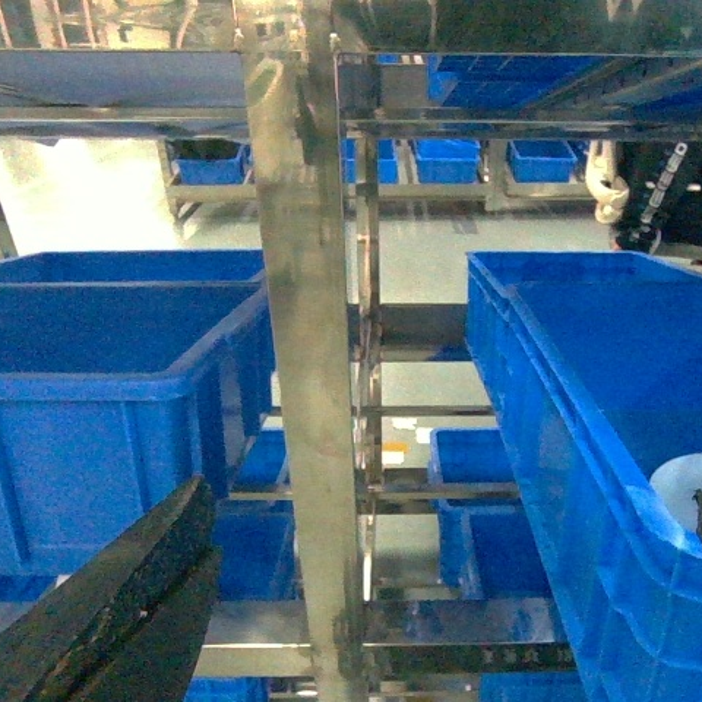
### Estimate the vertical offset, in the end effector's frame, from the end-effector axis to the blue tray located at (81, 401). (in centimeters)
down by 16.2

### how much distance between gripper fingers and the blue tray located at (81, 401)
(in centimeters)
39.5

